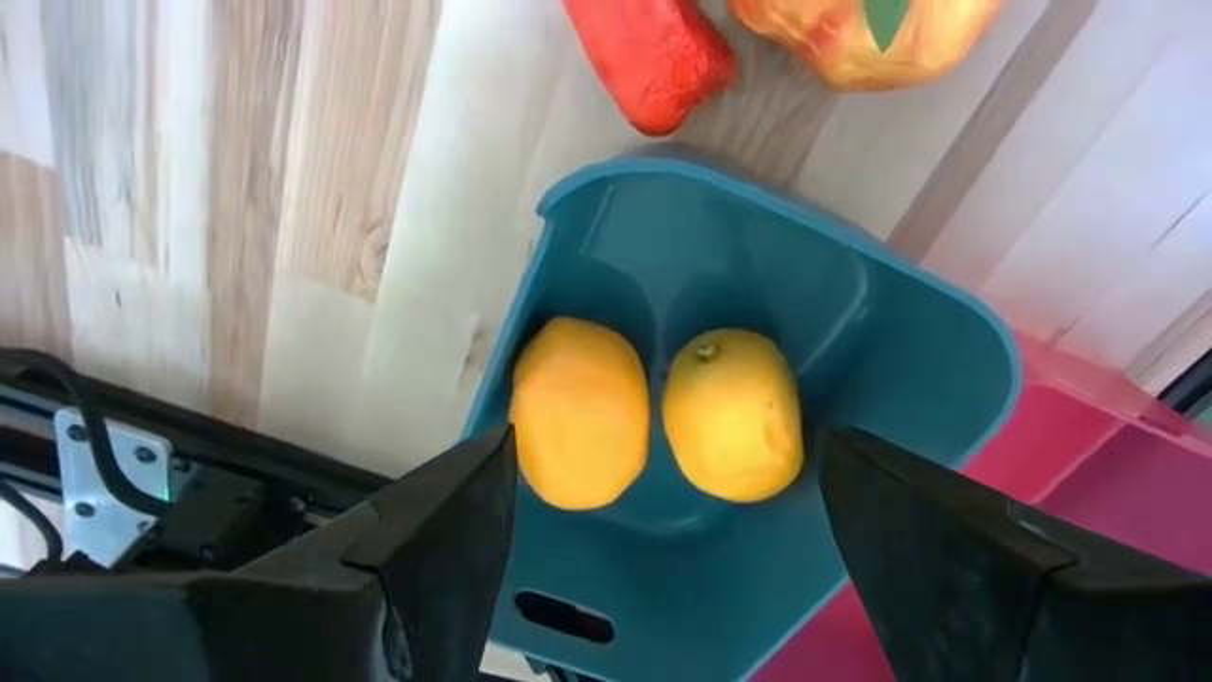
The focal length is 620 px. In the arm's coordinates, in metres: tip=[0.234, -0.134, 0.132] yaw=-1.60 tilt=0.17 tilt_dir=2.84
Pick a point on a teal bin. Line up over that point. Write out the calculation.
Teal bin: at (834, 305)
Going straight down, the gripper lands at: (656, 215)
Gap right in the image ~ 0.072 m
Gap up in the image ~ -0.037 m
Image right, in the arm's axes = (cos(yaw), sin(yaw)) = (cos(-1.60), sin(-1.60)) = (-0.029, -1.000)
Image up, in the arm's axes = (-sin(yaw), cos(yaw)) = (1.000, -0.029)
Move = gap right * image right + gap up * image up = 0.072 * (-0.029, -1.000) + (-0.037) * (1.000, -0.029) = (-0.039, -0.071) m
Goal = tip + move = (0.234, -0.134) + (-0.039, -0.071) = (0.195, -0.205) m
Length of the move = sqrt((-0.039)**2 + (-0.071)**2) = 0.081 m
Lined up to begin with (within 0.02 m)? 0.081 >= 0.02, so no
